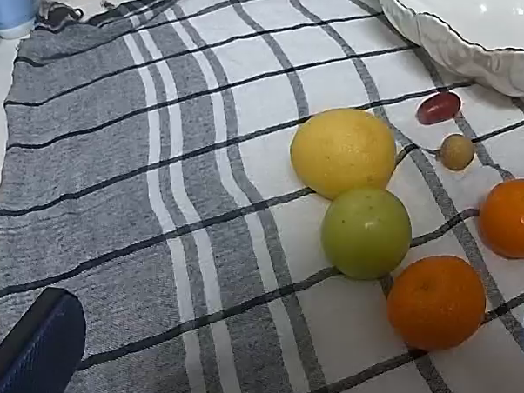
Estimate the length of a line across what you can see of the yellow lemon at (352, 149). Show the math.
Real size ≈ 5.9 cm
Opposite edges: (291, 163), (392, 140)
Apparent size = √((392 - 291)² + (163 - 140)²) = 104 px
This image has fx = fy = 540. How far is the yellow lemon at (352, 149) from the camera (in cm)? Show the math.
Distance from the camera = focal length · real size / apparent size = 540 · 5.9 / 104 = 30.6 cm
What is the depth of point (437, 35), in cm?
35.2
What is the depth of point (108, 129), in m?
0.382
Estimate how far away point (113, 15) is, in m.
0.492
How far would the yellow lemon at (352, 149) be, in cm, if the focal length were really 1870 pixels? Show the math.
Distance from the camera = focal length · real size / apparent size = 1870 · 5.9 / 104 = 106.1 cm
